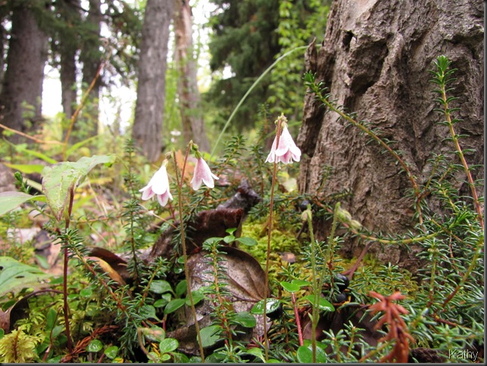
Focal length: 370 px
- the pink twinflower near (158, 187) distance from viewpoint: 10.4 cm
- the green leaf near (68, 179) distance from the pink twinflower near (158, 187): 2.7 cm
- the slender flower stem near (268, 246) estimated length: 6.8 cm
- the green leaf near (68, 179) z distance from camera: 10.6 cm
